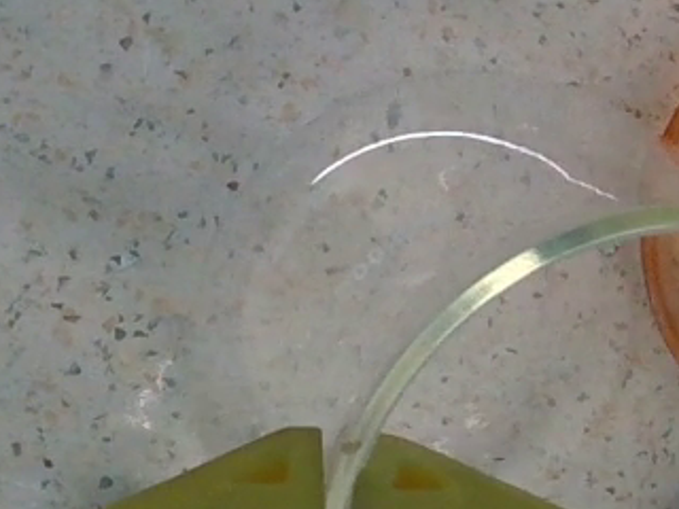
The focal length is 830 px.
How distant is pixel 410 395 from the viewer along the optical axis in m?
0.202

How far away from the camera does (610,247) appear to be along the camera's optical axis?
21.1cm

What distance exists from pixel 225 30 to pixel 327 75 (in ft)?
0.082

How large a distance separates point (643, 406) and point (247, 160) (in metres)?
0.123

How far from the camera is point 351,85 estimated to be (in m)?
0.188

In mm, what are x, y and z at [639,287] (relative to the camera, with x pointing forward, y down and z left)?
(216, 8, -78)

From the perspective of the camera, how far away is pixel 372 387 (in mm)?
199

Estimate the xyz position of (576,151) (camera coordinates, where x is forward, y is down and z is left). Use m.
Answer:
(0.206, -0.026, -0.059)

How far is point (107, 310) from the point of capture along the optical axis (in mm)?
178

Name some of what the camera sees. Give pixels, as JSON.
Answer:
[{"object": "clear glass vessel", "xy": [463, 283]}]

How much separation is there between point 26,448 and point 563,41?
0.511ft

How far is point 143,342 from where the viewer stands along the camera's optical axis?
18.1cm

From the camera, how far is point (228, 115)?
7.10 inches

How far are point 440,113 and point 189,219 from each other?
6.4 centimetres

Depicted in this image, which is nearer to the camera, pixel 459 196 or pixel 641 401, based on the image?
pixel 459 196

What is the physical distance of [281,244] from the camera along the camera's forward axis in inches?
7.39

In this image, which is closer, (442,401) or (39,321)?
(39,321)

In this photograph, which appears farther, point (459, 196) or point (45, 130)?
point (459, 196)
